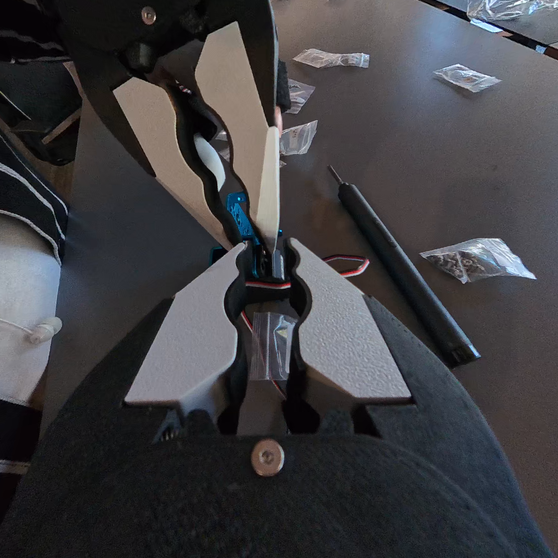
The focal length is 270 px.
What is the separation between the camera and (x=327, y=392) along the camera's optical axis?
69 millimetres

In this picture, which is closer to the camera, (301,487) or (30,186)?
(301,487)

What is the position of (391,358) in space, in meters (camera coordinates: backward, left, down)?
(-0.075, -0.030, 0.021)

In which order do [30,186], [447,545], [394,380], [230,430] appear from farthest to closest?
[30,186]
[230,430]
[394,380]
[447,545]

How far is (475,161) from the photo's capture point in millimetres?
251

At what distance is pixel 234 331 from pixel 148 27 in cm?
12.8

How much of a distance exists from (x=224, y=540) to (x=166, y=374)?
0.121ft

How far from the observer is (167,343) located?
0.078 m

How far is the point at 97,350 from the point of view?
19.4cm

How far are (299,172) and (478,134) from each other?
0.595 feet

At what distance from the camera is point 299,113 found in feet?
1.047

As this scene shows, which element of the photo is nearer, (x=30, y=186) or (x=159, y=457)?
(x=159, y=457)

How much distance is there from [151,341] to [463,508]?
0.249ft

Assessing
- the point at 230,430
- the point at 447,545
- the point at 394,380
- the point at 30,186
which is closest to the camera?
the point at 447,545

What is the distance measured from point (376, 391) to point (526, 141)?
0.324m

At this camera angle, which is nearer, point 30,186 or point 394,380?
point 394,380

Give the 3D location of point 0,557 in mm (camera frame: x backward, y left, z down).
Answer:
(-43, 43, 43)

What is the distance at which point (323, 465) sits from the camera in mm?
51

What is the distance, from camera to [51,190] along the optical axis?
24.6cm

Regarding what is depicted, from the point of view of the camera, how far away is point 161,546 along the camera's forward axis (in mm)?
42

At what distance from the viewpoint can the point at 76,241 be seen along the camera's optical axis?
9.78 inches

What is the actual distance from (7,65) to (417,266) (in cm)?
203.4

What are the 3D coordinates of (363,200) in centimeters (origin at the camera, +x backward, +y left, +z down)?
(-22.2, -6.8, -6.4)
